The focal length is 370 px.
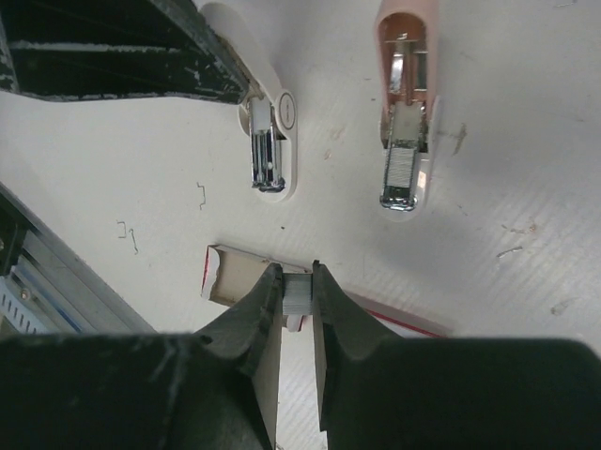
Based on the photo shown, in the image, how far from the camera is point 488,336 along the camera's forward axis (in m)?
0.19

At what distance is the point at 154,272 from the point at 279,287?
197 mm

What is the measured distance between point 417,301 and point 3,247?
1.246 ft

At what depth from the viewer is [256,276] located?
9.58 inches

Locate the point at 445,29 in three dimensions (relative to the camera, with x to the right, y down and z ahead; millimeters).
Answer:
(73, -101, 185)

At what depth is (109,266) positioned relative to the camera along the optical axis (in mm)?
303

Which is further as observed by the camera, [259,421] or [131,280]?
[131,280]

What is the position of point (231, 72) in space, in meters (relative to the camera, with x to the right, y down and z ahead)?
(-0.027, -0.059, 0.138)

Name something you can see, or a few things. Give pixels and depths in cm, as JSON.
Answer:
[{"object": "pale pink plastic stapler", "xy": [406, 123], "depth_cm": 17.9}, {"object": "silvery staple strip", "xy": [298, 293], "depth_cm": 14.3}]

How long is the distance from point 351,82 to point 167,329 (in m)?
0.22

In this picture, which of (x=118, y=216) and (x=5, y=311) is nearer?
(x=118, y=216)

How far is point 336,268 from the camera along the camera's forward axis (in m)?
0.22

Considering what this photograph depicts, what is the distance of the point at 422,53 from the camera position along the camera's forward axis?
143 millimetres

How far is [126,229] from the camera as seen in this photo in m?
0.29

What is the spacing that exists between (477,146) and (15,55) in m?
0.19

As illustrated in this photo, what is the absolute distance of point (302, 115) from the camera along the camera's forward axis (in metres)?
0.22

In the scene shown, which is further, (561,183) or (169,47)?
(561,183)

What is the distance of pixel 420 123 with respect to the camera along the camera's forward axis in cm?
17.5
